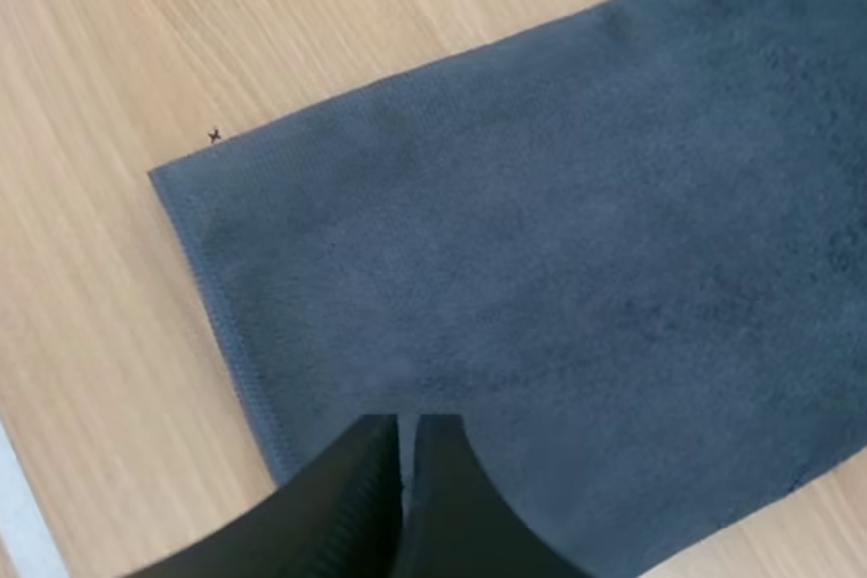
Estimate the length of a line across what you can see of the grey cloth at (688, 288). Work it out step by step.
Physical size ≈ 20.0 cm
Opposite edges: (586, 11), (767, 502)
Size in pixels = √((767 − 586)² + (502 − 11)²) = 523 px
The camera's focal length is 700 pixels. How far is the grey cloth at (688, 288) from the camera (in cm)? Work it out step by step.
Depth = focal length × physical size / size in pixels = 700 × 20.0 / 523 = 26.8 cm
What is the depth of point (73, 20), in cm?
25.1
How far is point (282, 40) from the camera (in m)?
0.262
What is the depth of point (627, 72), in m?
0.277
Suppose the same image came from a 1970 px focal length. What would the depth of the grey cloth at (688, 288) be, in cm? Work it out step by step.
Depth = focal length × physical size / size in pixels = 1970 × 20.0 / 523 = 75.3 cm
